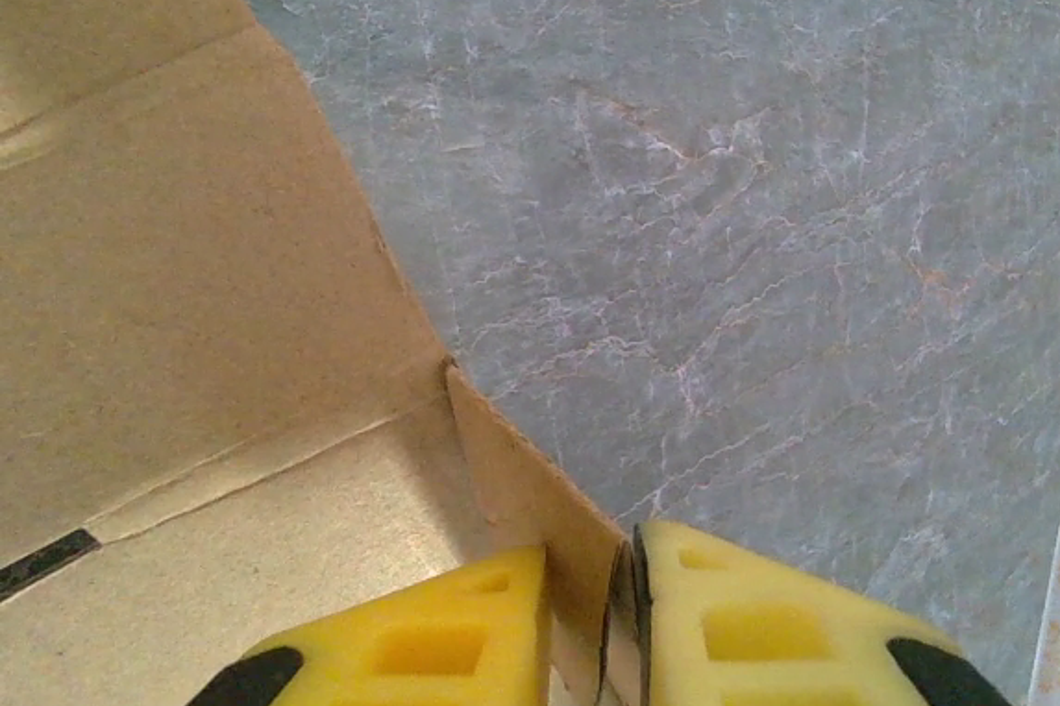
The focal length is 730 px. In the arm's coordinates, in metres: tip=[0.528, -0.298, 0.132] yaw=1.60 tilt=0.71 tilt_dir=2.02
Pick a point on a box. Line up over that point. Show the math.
Box: pixel (256, 442)
Going straight down, the gripper lands at: (328, 380)
Offset right in the image ≈ -0.017 m
Offset up in the image ≈ -0.011 m
Image right, in the arm's axes = (cos(yaw), sin(yaw)) = (cos(1.60), sin(1.60)) = (-0.029, 1.000)
Image up, in the arm's axes = (-sin(yaw), cos(yaw)) = (-1.000, -0.029)
Move = offset right × image right + offset up × image up = -0.017 × (-0.029, 1.000) + (-0.011) × (-1.000, -0.029) = (0.011, -0.017) m
New position = tip + move = (0.528, -0.298) + (0.011, -0.017) = (0.539, -0.315) m
Distance to move = √(0.011² + (-0.017)²) = 0.02025 m
Already lined up (within 0.02 m)? 0.02025 ≥ 0.02, so no
